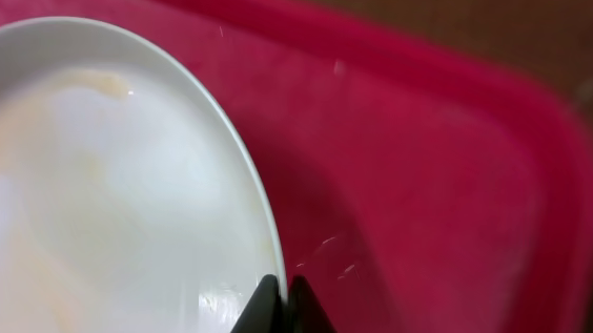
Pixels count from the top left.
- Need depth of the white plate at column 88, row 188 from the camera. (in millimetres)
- 123mm.
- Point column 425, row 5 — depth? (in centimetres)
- 16.1cm.
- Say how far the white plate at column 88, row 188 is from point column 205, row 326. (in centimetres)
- 6.6cm.
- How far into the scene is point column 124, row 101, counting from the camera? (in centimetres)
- 12.2cm.
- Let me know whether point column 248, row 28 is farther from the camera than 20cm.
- No.
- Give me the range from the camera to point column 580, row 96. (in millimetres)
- 153mm.
